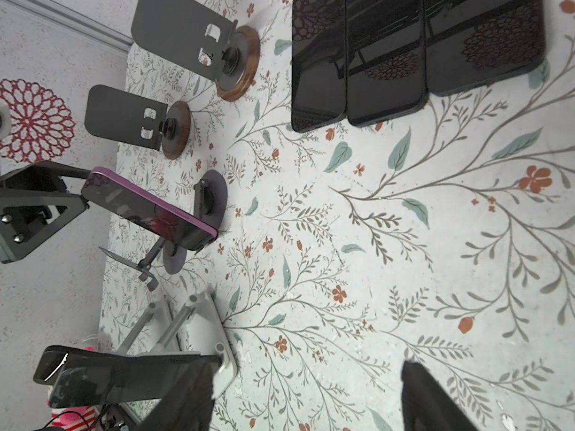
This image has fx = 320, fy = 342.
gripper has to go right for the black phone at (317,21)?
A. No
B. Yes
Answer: B. Yes
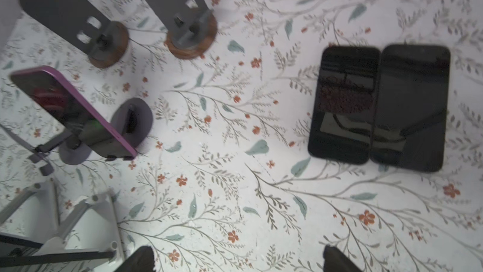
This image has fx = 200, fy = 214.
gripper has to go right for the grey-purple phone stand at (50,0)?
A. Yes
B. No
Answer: B. No
